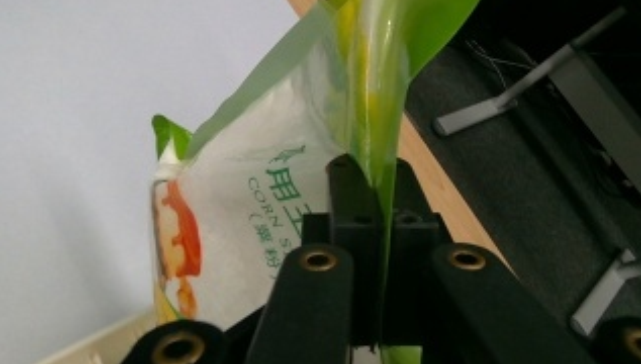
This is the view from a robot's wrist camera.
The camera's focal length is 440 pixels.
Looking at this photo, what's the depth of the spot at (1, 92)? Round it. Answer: Depth: 31 centimeters.
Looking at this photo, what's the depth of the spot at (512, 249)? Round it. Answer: Depth: 147 centimeters.
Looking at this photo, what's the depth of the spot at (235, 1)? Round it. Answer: Depth: 45 centimeters.
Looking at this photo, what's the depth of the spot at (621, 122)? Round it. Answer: Depth: 144 centimeters.
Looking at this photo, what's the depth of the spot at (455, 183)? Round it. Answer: Depth: 149 centimeters.
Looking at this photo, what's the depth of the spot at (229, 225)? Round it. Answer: Depth: 16 centimeters.
